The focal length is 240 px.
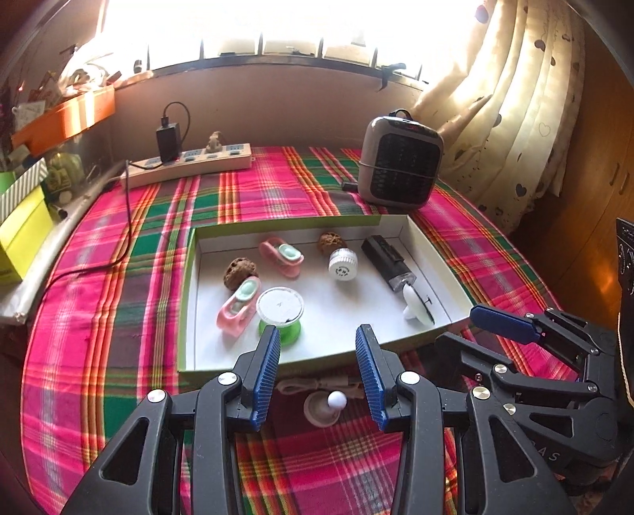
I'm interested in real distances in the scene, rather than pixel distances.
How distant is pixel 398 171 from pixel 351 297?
0.19 m

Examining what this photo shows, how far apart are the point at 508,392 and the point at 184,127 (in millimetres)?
672

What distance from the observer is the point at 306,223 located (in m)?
0.25

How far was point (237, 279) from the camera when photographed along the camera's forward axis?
194 millimetres

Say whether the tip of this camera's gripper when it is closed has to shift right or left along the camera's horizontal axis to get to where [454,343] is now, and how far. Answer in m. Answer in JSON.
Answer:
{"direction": "right", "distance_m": 0.081}

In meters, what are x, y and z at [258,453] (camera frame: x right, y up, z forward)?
(-0.039, -0.122, 0.125)

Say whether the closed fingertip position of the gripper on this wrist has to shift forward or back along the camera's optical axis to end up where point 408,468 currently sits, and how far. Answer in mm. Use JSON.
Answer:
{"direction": "back", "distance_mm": 89}

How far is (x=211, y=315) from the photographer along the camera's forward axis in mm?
191

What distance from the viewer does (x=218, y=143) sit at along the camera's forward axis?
0.39 m

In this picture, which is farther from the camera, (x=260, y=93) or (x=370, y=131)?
(x=260, y=93)

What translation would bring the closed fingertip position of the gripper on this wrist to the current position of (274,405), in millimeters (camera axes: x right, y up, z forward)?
(-30, -61, 20)

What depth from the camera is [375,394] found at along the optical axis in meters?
0.08

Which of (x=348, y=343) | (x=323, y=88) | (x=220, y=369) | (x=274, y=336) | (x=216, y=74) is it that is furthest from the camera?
(x=323, y=88)

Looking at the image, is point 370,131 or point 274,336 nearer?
point 274,336

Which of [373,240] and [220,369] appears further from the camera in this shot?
[373,240]

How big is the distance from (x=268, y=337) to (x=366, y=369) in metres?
0.05

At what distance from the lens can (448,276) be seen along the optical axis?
21.6 cm

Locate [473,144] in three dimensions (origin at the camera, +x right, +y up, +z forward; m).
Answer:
(0.434, 0.347, 0.509)

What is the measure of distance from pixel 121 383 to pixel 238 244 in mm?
178

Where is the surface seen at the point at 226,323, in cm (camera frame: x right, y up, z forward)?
(-6.7, -4.0, 16.9)

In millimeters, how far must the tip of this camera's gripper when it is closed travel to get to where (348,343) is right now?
70

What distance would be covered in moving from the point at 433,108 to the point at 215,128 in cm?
53.6

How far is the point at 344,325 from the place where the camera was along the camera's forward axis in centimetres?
20.3

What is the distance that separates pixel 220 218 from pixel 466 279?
1.045ft

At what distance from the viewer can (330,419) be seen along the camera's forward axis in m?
0.14

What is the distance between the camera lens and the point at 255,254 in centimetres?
24.5

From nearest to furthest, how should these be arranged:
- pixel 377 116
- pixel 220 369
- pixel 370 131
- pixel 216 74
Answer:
1. pixel 220 369
2. pixel 370 131
3. pixel 216 74
4. pixel 377 116
